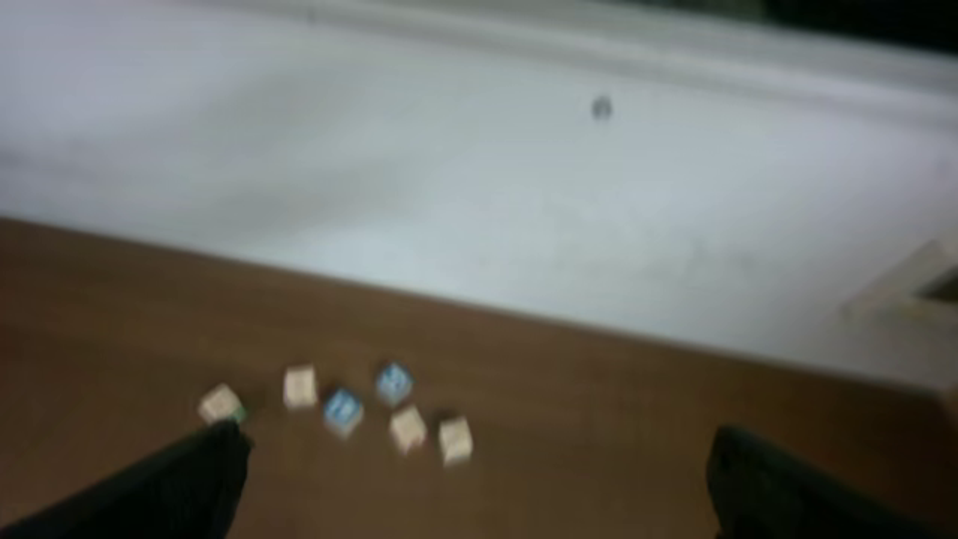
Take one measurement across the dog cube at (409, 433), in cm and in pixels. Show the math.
Real size: about 4.2 cm
Opposite edges: (398, 412), (417, 446)
Size in pixels = sqrt((417 - 398)^2 + (446 - 412)^2) = 39 px
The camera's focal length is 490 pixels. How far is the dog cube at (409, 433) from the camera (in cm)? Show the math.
Depth = focal length * real size / size in pixels = 490 * 4.2 / 39 = 52.8 cm
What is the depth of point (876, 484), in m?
0.57
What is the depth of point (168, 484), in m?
0.07
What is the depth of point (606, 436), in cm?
57.5
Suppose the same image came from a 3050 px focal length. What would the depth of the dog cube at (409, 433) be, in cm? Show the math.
Depth = focal length * real size / size in pixels = 3050 * 4.2 / 39 = 328.5 cm
